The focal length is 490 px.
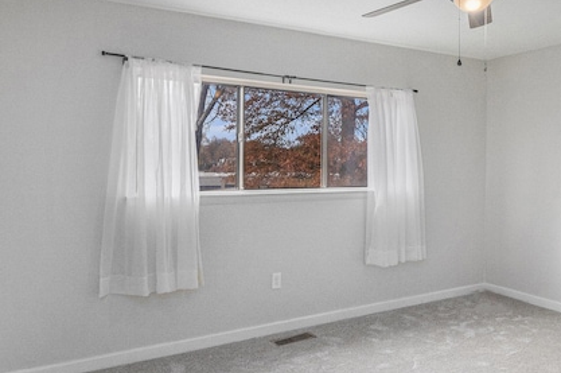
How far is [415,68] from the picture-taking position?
4.47m

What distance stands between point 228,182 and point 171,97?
780mm

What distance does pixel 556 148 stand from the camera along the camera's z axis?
13.9 feet

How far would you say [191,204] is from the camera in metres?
3.45

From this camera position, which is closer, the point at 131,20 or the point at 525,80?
the point at 131,20

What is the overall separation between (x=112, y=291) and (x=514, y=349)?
9.16 ft

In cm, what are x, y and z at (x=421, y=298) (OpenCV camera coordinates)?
(135, 106, 457)

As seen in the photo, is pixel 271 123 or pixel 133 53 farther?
pixel 271 123

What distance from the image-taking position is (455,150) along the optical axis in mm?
4745

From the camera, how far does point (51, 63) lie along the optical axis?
10.3 feet

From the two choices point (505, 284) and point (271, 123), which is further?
point (505, 284)

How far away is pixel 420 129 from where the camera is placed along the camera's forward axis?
14.8 ft

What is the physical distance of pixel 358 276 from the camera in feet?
13.9

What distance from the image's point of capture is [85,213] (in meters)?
3.25

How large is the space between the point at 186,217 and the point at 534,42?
3293 mm

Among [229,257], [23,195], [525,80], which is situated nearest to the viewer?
[23,195]

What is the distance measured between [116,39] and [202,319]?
2.01 m

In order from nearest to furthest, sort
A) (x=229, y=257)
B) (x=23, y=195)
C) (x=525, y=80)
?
(x=23, y=195) < (x=229, y=257) < (x=525, y=80)

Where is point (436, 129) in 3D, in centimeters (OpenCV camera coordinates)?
(151, -55, 461)

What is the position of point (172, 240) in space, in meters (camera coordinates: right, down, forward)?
(-0.72, 0.37, 3.41)

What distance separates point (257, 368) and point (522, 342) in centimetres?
195

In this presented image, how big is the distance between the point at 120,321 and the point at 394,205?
2.36 m

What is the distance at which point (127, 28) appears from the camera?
3339mm
